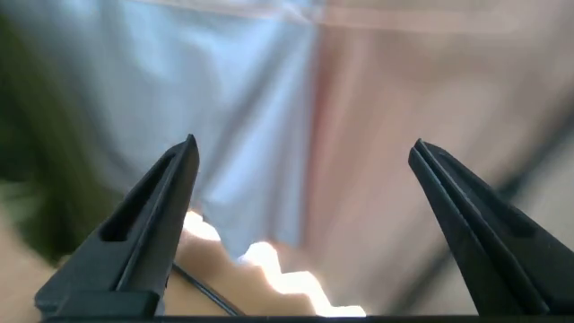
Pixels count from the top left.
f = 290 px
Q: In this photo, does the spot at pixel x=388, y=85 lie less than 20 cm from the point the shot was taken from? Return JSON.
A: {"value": false}
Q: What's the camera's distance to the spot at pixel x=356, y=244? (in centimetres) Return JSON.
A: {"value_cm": 71.8}
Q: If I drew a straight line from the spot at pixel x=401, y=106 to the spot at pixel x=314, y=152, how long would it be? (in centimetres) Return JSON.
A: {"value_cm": 19.9}
